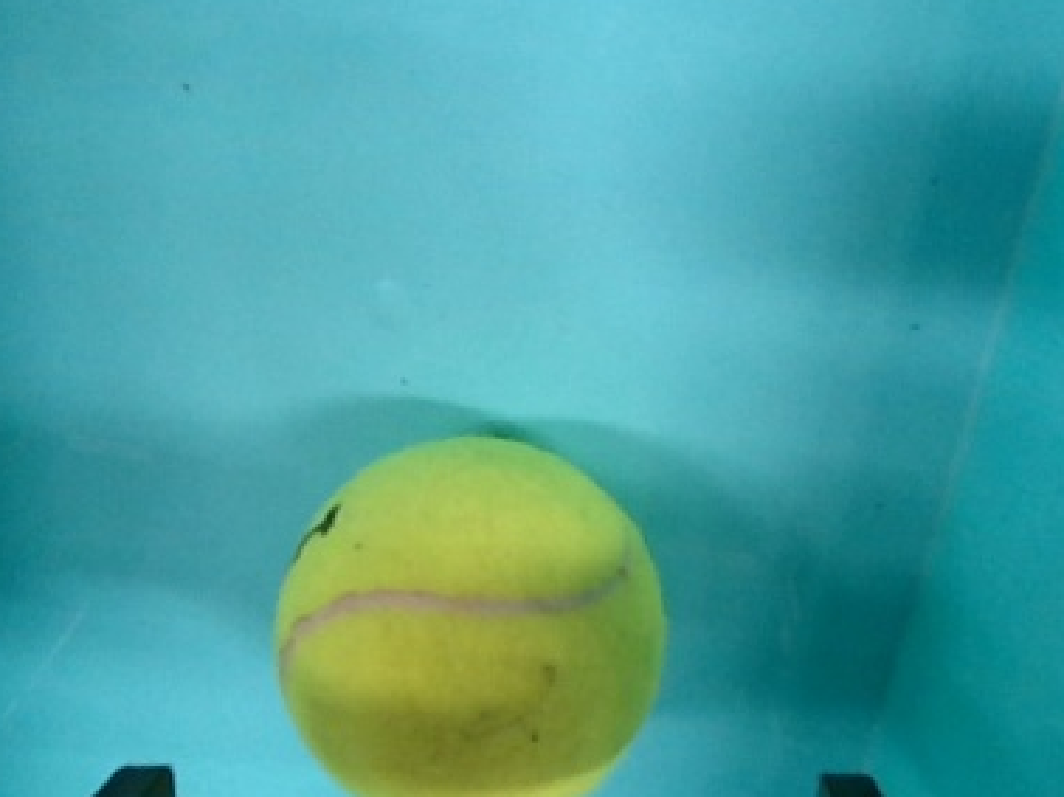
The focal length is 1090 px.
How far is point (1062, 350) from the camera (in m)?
0.173
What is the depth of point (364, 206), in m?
0.187
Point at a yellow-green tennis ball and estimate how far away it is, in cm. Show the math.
Pixel: (468, 606)
Endpoints: (277, 633), (662, 633)
Size in the image = 662 - 277 = 385 px
Physical size: about 6.4 cm
Distance = focal length * physical size / size in the image = 1090 * 6.4 / 385 = 18.1 cm
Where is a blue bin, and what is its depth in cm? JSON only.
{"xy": [913, 142], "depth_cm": 17.9}
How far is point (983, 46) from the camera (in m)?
0.172
